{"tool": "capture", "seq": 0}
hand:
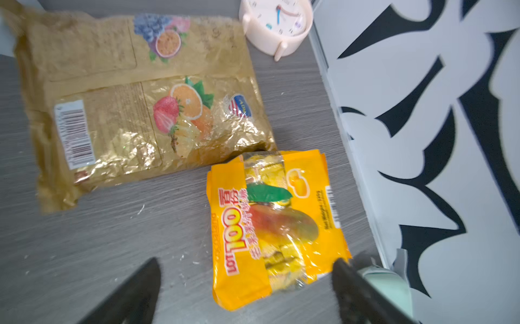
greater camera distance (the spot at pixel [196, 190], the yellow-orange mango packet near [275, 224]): the spot at pixel [196, 190]
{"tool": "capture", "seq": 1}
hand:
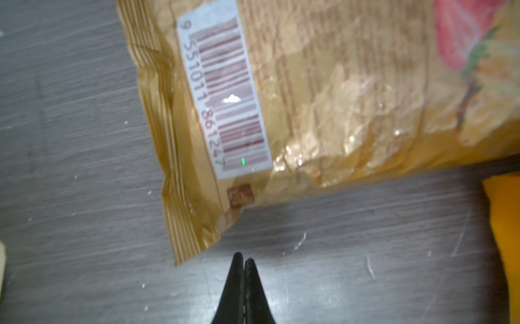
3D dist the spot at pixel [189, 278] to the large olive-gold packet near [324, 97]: 0.124 m
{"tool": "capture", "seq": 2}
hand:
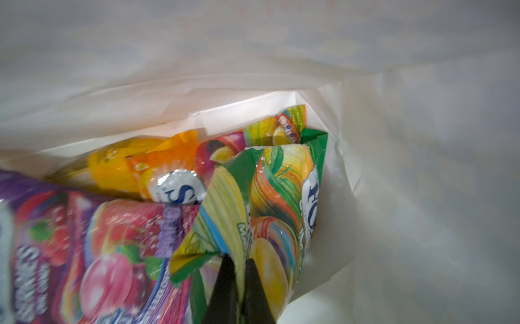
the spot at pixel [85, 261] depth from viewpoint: 0.124 m
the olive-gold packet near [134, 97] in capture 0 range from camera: 0.184 m
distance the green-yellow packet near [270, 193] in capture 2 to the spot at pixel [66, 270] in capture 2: 0.145 m
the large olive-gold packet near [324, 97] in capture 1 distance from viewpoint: 0.064 m
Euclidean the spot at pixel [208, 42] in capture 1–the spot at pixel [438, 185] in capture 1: 0.141 m
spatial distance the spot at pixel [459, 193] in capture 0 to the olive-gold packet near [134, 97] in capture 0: 0.422 m
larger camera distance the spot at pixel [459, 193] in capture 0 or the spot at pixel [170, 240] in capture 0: the spot at pixel [459, 193] in capture 0
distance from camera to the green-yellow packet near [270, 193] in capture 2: 0.108 m
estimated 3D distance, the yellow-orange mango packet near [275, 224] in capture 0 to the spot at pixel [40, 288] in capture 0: 0.243 m
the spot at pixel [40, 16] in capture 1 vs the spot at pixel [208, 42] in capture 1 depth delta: 0.059 m
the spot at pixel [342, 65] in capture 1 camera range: 0.062 m
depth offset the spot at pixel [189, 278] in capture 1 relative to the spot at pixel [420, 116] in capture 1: 0.052 m
